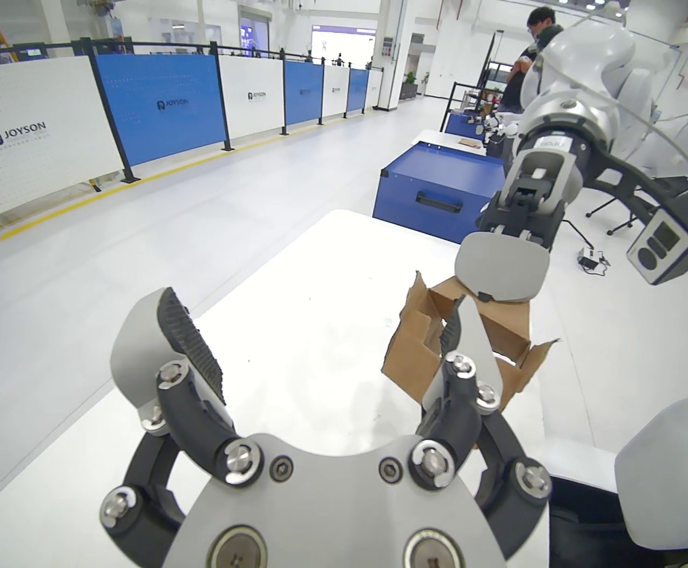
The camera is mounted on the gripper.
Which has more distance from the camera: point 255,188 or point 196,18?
Point 196,18
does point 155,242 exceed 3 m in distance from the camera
No
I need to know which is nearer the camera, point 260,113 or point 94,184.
Point 94,184
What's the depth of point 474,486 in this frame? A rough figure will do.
0.3 m
